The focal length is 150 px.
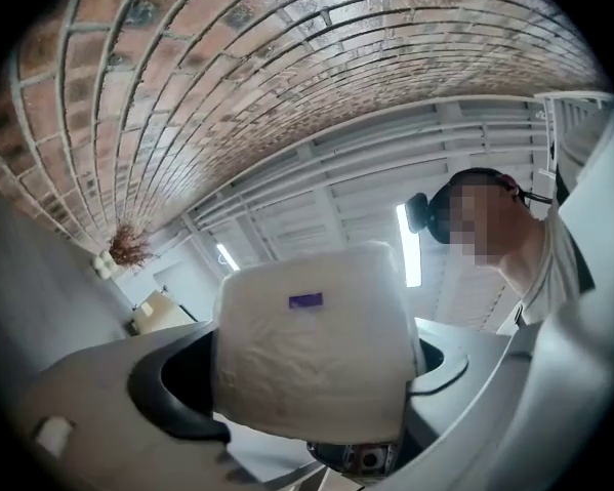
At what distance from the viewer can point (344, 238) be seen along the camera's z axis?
226.0 centimetres

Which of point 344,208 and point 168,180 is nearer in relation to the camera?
point 168,180

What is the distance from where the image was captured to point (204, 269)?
3.48m

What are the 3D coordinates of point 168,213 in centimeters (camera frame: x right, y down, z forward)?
(-171.1, -38.7, 149.1)

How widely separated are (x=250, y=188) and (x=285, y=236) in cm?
110.4

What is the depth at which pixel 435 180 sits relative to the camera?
1.48 m

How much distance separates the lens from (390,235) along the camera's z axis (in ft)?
6.82

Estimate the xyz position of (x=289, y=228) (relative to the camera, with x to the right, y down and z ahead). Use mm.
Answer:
(-295, -296, 2591)

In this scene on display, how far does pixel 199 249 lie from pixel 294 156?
2.82 metres

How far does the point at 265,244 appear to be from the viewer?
2.90 m

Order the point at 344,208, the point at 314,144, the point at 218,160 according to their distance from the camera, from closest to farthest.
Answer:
the point at 218,160, the point at 314,144, the point at 344,208

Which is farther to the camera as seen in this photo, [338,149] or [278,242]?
[278,242]

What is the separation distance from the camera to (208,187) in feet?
4.71

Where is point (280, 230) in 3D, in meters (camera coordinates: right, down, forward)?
(-0.469, -0.271, 2.679)

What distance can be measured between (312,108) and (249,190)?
1.52 metres

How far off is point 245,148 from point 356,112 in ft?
2.62

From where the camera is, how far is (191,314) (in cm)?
299.5

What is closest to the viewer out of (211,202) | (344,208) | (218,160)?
(218,160)

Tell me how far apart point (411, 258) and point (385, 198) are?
2.674ft

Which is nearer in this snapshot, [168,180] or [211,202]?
[168,180]

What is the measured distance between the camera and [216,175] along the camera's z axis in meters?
1.12

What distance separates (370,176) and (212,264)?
11.524 ft

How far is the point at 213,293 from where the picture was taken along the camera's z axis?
357.2 cm
